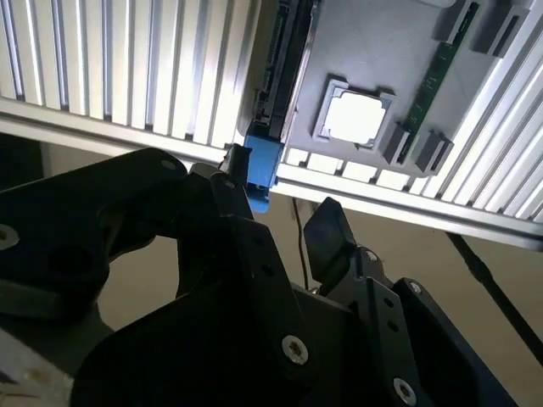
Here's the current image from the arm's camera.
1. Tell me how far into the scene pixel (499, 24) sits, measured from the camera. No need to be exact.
It's about 26cm away.
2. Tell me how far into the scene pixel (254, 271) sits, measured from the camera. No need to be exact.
It's about 8cm away.
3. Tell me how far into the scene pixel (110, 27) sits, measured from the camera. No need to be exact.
It's about 30cm away.
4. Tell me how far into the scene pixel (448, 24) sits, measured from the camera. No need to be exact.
It's about 26cm away.
